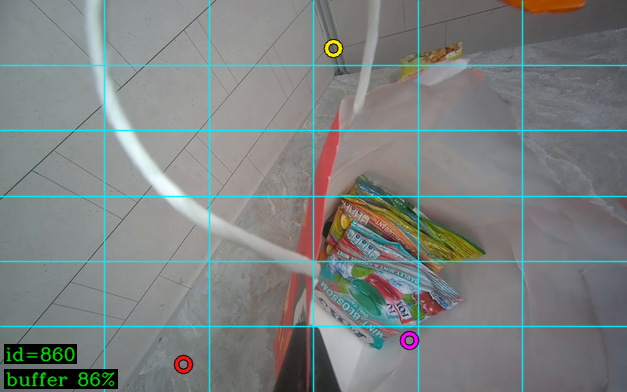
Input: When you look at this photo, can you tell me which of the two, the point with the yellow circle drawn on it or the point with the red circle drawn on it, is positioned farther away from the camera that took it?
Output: My answer is the point with the yellow circle drawn on it.
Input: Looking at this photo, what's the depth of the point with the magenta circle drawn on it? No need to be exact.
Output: About 28 centimetres from the camera.
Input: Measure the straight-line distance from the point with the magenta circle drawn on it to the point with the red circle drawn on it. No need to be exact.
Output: About 41 centimetres apart.
